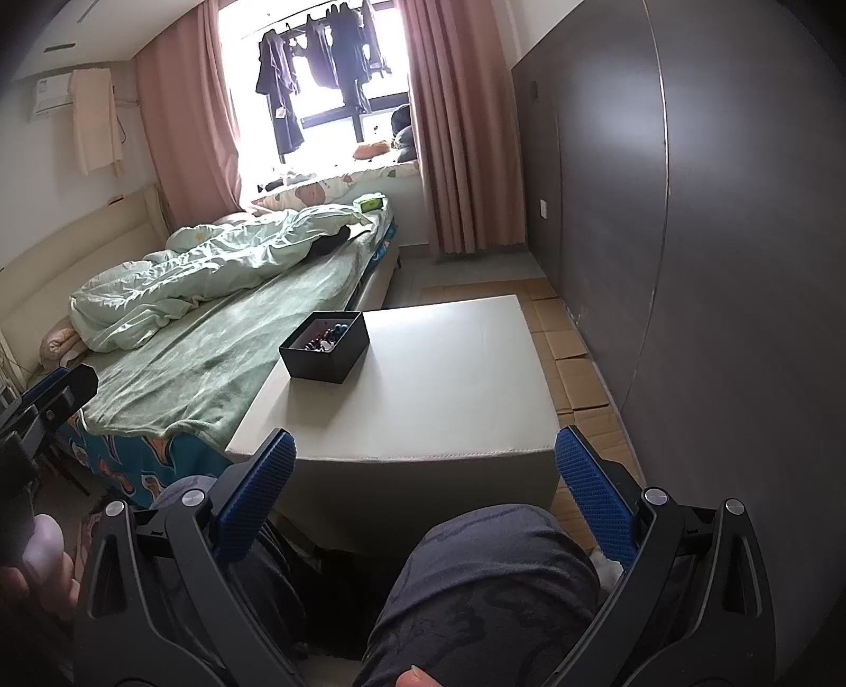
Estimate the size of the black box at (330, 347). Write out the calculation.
Real size ≈ 14.6 cm
Opposite edges: (279, 347), (367, 347)
Apparent size = 367 - 279 = 88 px
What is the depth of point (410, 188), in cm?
186.9
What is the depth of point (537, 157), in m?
1.370
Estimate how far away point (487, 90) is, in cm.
138.9
